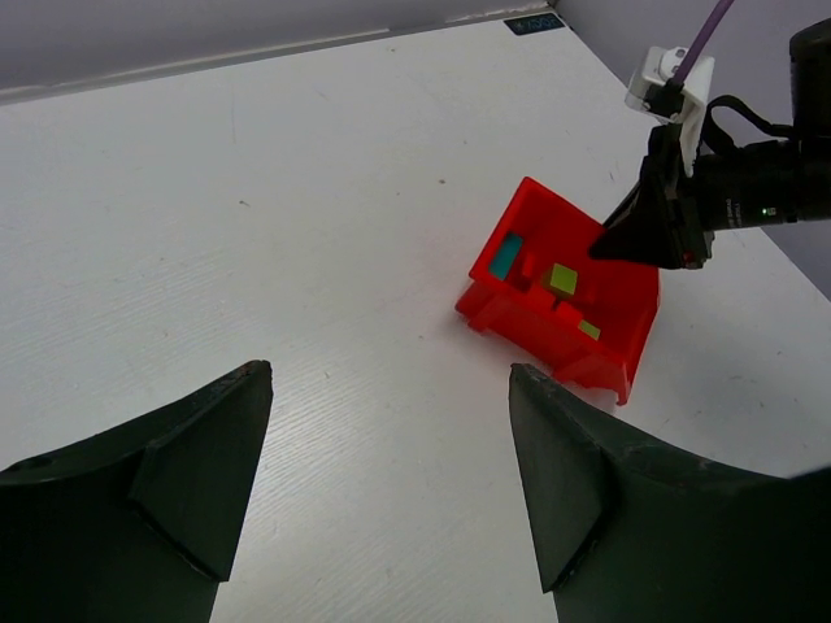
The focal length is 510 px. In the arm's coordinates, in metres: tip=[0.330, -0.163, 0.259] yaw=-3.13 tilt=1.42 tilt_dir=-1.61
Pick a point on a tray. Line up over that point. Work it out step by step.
Tray: at (610, 370)
Spot straight below the gripper: (294, 512)
Offset right in the picture: about 0.237 m
Offset up in the picture: about 0.114 m
Picture right, in the arm's axes = (cos(yaw), sin(yaw)) = (cos(-3.13), sin(-3.13)) = (-1.000, -0.012)
Picture up, in the arm's axes = (-sin(yaw), cos(yaw)) = (0.012, -1.000)
Move = offset right * picture right + offset up * picture up = 0.237 * (-1.000, -0.012) + 0.114 * (0.012, -1.000) = (-0.236, -0.117) m
Goal = tip + move = (0.330, -0.163) + (-0.236, -0.117) = (0.094, -0.280) m
Length of the move = sqrt((-0.236)^2 + (-0.117)^2) = 0.263 m
Lined up before moving (within 0.02 m)? 0.263 >= 0.02, so no
